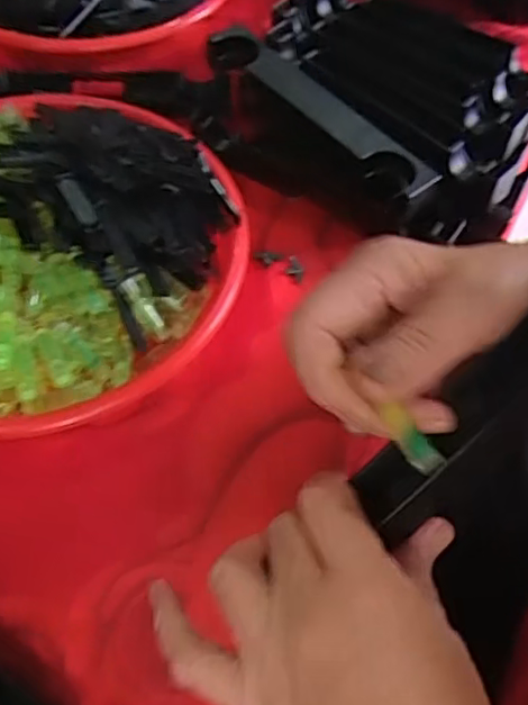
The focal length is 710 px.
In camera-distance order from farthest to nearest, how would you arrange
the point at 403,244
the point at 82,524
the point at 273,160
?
the point at 273,160, the point at 82,524, the point at 403,244

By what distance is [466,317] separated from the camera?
10.21 inches

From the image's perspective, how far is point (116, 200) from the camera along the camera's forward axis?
1.368 ft

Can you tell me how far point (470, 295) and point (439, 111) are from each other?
0.820 feet

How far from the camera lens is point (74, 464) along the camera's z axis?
378 millimetres

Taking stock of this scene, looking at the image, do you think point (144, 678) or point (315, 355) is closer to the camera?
point (315, 355)

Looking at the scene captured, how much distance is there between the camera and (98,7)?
0.54 meters

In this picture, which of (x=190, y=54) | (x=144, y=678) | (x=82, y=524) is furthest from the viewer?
(x=190, y=54)

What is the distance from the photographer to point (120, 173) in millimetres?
428

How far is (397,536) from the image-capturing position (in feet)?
0.96

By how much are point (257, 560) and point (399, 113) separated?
1.023ft

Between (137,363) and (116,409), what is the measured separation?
37 millimetres

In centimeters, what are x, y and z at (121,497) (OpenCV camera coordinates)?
(-7.4, 7.6, 37.1)

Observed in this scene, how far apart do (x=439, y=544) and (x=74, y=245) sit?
0.26 m

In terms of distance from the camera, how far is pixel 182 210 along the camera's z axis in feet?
1.40

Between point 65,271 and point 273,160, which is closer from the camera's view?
point 65,271

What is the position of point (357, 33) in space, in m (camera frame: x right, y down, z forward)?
(0.065, -0.220, 0.492)

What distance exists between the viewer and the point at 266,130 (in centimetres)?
49.9

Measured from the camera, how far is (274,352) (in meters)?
0.42

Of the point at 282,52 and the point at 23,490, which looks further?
the point at 282,52

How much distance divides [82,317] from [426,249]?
214mm

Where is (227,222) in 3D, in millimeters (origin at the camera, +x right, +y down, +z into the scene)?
(-22, -80, 439)

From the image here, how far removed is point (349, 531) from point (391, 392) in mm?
53
